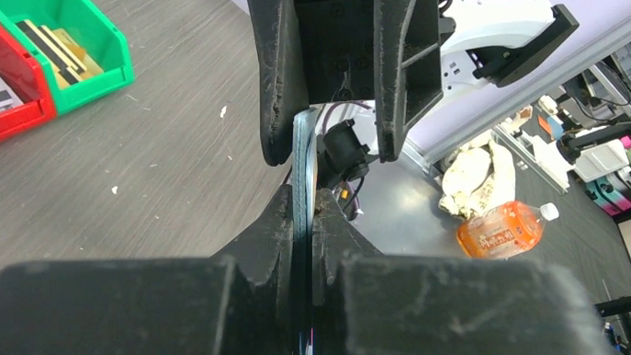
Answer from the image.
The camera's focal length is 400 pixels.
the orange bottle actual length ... 21 cm
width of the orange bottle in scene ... 10 cm
